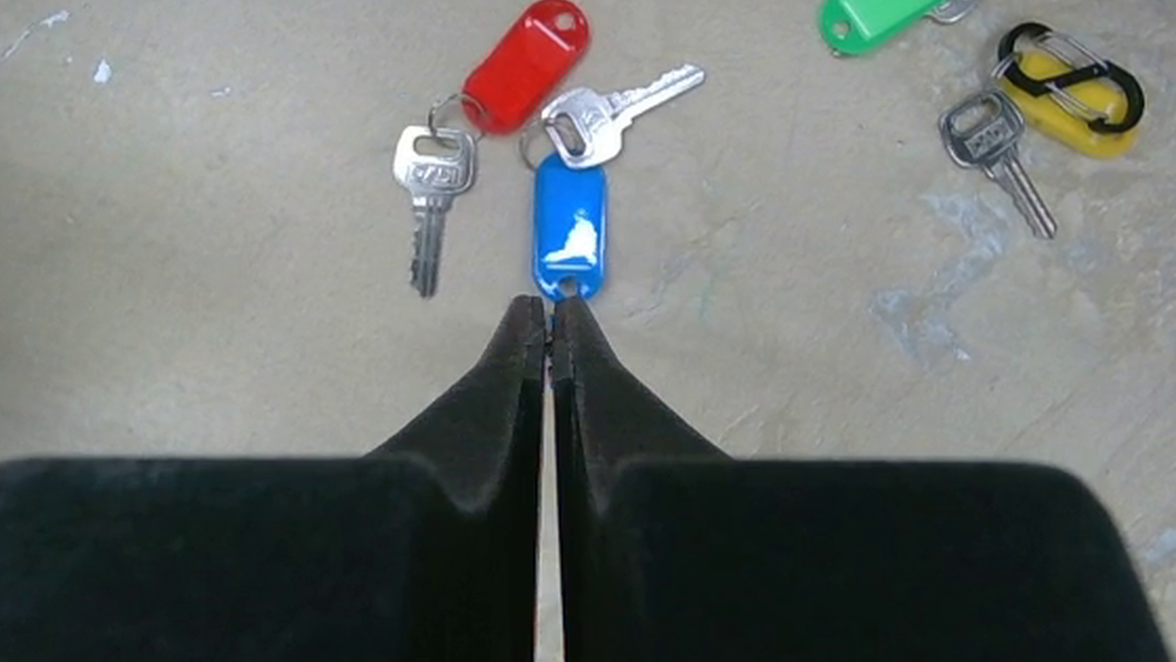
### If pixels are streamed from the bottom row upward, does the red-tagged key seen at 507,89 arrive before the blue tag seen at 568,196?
no

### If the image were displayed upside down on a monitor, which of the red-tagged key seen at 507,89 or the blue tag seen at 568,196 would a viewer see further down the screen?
the red-tagged key

